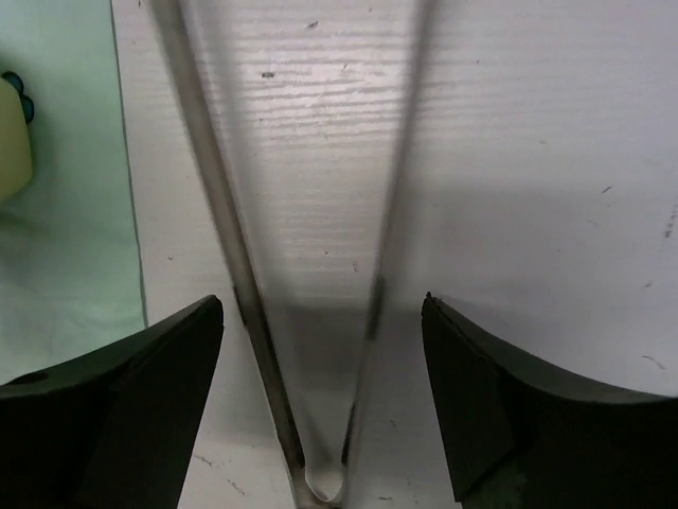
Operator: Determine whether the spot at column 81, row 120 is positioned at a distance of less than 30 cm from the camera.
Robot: Yep
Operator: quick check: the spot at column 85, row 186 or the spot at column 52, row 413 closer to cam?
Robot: spot at column 52, row 413
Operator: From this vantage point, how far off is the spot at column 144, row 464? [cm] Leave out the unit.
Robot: 9.1
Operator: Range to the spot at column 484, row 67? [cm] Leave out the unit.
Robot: 13.1
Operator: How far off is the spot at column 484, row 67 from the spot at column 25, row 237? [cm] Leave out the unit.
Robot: 18.5
